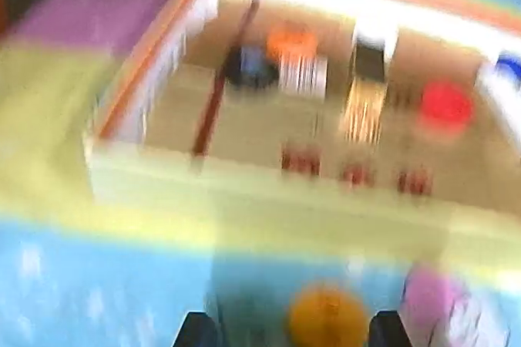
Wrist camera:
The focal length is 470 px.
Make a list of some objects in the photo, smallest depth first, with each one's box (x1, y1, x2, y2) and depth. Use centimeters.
dark blue round object: [223, 45, 279, 90]; 23.6 cm
red bottle cap: [419, 81, 473, 132]; 25.4 cm

